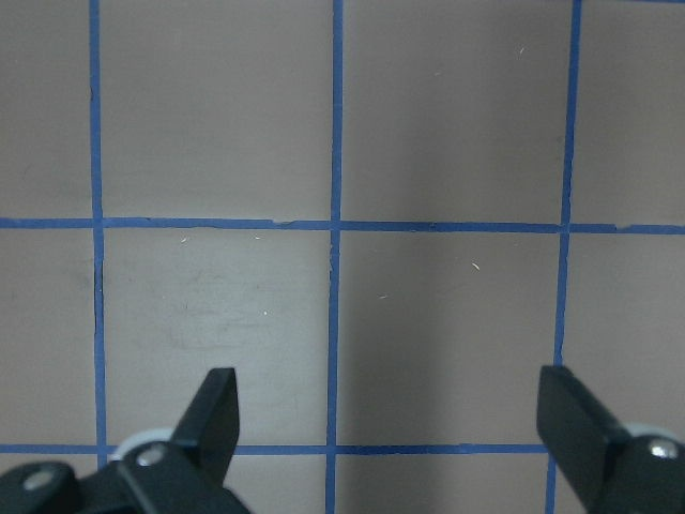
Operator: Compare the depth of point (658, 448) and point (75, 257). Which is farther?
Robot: point (75, 257)
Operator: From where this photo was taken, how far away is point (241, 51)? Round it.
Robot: around 49cm
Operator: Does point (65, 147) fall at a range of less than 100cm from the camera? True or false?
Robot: true
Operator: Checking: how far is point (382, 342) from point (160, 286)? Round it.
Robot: around 23cm
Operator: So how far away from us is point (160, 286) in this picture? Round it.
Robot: around 51cm
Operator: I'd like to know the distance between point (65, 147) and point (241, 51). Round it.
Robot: around 20cm
